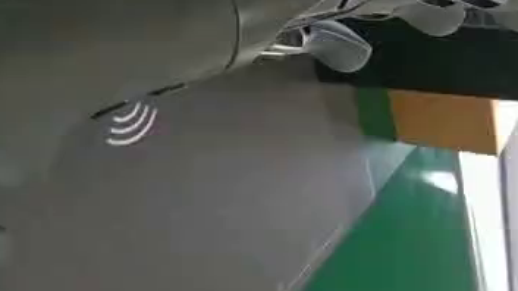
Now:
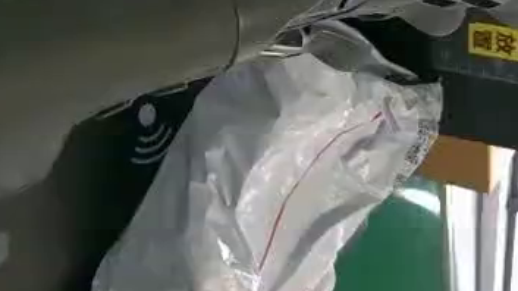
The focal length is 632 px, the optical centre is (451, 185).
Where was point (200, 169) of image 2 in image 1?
moved
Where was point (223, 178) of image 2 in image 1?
moved
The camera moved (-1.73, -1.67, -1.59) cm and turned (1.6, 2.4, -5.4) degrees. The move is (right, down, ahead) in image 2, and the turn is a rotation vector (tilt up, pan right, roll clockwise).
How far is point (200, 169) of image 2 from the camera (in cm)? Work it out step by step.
Same point in image 1: it moved, so can't triangulate
Depth ≈ 28.2 cm
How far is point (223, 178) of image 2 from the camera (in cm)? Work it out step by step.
Same point in image 1: it moved, so can't triangulate
Depth ≈ 28.5 cm
